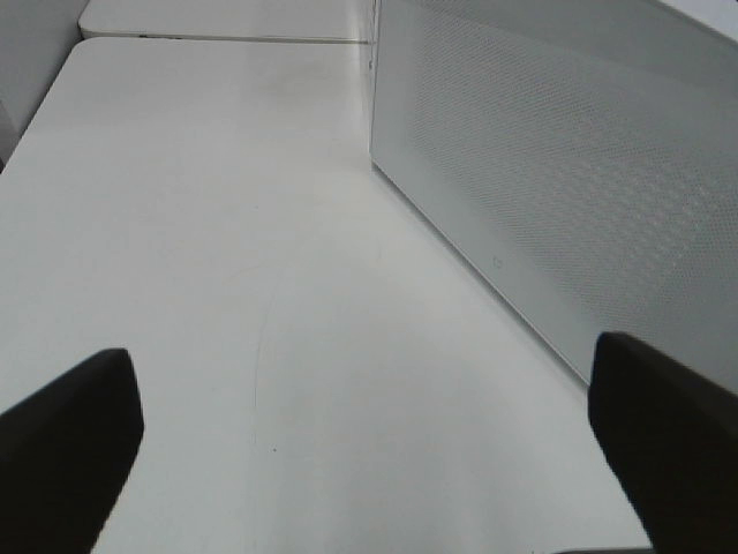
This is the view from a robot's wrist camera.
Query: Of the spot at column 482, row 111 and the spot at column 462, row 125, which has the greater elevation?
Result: spot at column 482, row 111
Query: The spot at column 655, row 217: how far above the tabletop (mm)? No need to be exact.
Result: 152
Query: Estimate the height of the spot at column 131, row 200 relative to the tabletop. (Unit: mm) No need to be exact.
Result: 0
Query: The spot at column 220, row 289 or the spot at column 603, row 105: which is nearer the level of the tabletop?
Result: spot at column 220, row 289
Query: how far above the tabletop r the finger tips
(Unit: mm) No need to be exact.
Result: 248
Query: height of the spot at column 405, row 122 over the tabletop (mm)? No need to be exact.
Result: 76
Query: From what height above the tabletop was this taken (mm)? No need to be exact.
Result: 359
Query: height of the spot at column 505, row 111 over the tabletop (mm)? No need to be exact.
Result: 146
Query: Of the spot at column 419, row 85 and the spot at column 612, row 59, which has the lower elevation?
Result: spot at column 419, row 85
